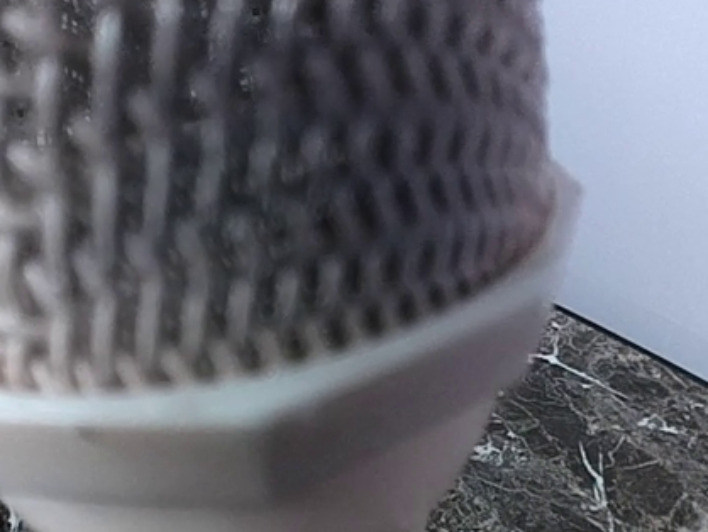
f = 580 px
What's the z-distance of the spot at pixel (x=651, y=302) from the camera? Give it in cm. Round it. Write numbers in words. Sixty-two centimetres
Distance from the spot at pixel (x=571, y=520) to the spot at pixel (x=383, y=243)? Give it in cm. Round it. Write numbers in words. Forty-seven centimetres
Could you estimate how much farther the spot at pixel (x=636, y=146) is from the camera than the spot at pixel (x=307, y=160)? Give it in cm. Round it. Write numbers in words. Fifty-three centimetres
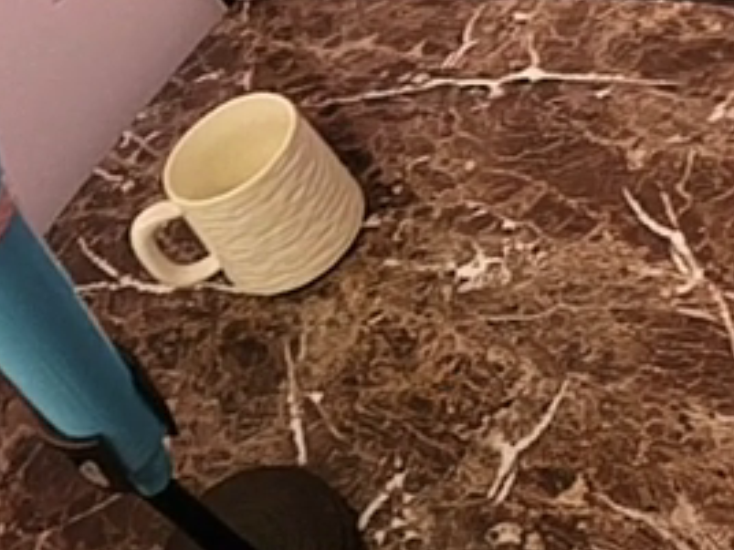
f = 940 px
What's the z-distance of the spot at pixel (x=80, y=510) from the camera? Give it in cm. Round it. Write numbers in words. Fifty-four centimetres
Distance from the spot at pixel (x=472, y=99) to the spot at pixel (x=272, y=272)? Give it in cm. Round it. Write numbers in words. Eighteen centimetres
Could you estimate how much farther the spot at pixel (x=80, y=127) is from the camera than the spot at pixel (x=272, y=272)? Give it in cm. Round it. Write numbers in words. Twenty-six centimetres
